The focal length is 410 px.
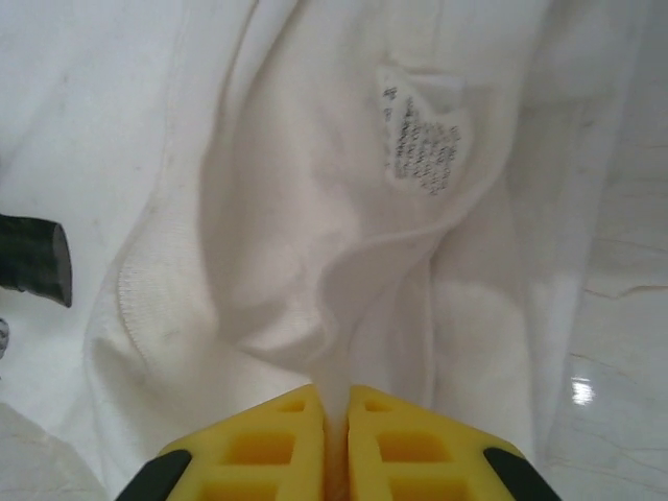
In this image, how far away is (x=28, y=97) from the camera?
0.17 metres

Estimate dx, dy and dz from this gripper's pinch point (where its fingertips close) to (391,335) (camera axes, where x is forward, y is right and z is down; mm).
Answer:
(32, 18, -10)

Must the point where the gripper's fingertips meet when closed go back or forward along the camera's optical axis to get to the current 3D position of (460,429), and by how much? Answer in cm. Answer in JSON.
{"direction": "back", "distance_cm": 2.4}

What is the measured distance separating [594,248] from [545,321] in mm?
26

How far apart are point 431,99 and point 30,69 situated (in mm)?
161

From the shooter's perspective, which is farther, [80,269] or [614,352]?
[80,269]

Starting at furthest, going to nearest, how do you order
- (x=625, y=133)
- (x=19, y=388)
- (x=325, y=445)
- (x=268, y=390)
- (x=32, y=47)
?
(x=19, y=388) → (x=32, y=47) → (x=268, y=390) → (x=625, y=133) → (x=325, y=445)

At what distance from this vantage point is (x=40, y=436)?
239 millimetres

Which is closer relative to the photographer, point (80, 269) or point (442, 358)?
point (442, 358)

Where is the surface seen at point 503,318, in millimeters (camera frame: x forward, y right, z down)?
(126, 54, 21)

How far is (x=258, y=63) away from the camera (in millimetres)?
121

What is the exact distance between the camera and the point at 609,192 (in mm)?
111

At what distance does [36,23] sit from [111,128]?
0.05 m

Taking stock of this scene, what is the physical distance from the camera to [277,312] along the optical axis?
13.2 cm

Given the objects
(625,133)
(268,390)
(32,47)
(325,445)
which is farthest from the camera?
(32,47)

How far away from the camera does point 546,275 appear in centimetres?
12.2

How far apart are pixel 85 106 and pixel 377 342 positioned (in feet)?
0.47

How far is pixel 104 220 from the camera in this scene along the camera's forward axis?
16.3 centimetres

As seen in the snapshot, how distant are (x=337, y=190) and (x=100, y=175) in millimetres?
102

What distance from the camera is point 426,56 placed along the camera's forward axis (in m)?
0.11

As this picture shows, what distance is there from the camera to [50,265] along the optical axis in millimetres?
175

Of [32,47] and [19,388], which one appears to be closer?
[32,47]

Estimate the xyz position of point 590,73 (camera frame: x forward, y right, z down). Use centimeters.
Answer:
(10.5, 6.8, -4.6)

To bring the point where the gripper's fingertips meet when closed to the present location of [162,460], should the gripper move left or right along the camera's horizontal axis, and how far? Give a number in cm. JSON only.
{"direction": "left", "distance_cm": 2.7}

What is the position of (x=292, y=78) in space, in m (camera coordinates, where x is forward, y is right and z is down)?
(0.121, -0.011, -0.051)

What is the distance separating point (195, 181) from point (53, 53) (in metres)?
0.09

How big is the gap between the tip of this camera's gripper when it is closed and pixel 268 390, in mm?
46
